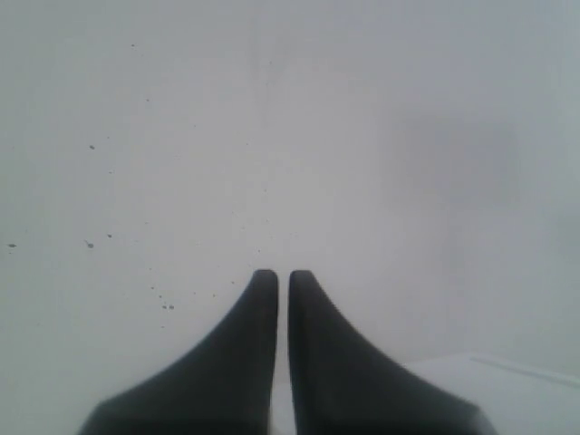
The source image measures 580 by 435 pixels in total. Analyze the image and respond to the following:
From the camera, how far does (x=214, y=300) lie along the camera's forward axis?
55.8 centimetres

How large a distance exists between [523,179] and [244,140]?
1.413 feet

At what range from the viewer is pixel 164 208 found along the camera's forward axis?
0.543 m

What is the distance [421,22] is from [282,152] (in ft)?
0.930

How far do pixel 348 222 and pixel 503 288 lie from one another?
26.8 centimetres

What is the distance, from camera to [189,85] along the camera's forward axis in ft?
1.819

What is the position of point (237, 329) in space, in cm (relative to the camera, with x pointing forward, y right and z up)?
(8.4, -1.0, -2.5)

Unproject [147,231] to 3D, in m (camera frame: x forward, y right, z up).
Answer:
(0.536, -0.169, -0.041)

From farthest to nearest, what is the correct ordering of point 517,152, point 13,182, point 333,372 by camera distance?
point 517,152 > point 13,182 > point 333,372

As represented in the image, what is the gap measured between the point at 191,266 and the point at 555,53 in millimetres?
633

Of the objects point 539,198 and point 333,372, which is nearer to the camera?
point 333,372

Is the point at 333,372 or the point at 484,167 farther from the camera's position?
the point at 484,167

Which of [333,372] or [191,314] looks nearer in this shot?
[333,372]

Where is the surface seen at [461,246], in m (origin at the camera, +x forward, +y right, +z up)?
(0.655, 0.253, -0.072)

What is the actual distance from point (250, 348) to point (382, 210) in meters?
0.565

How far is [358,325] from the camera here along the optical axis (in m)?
0.606

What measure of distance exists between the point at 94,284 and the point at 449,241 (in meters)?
0.476

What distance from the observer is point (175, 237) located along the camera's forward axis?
0.545 m

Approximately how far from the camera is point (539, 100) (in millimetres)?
691

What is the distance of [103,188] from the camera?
52.7 centimetres

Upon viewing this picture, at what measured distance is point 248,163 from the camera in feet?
1.880

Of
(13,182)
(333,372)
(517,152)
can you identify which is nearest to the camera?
(333,372)

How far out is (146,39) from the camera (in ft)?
1.774
